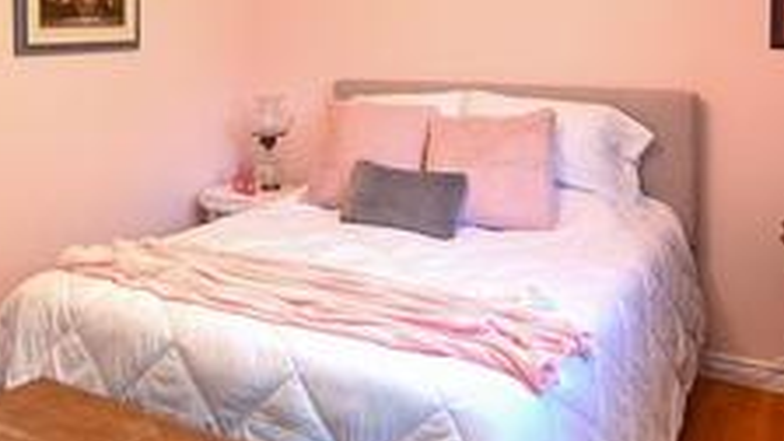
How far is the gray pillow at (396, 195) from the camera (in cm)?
295.6
